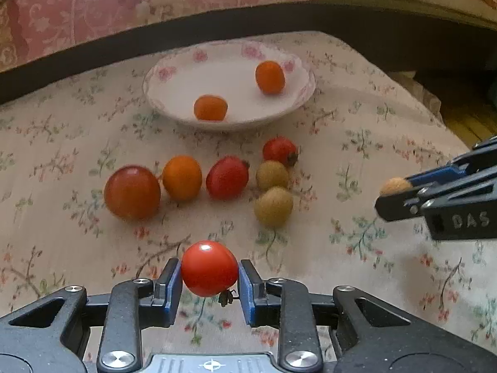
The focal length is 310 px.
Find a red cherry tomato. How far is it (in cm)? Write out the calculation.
Location: (209, 268)
Endpoints: (200, 241), (218, 294)
Apparent span = √((218 - 200)² + (294 - 241)²) = 56 px
Real span ≈ 2.6 cm
Depth = focal length · real span / apparent span = 310 · 2.6 / 56 = 14.4 cm
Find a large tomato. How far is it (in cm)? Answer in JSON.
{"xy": [133, 191], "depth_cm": 21.6}
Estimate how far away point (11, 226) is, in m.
0.238
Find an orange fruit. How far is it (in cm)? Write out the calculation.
Location: (182, 178)
Endpoints: (182, 155), (182, 202)
Apparent span = 202 - 155 = 47 px
Real span ≈ 3.7 cm
Depth = focal length · real span / apparent span = 310 · 3.7 / 47 = 24.4 cm
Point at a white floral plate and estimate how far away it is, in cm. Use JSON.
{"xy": [170, 79], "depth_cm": 34.5}
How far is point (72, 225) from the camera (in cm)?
23.7
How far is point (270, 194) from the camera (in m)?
0.218
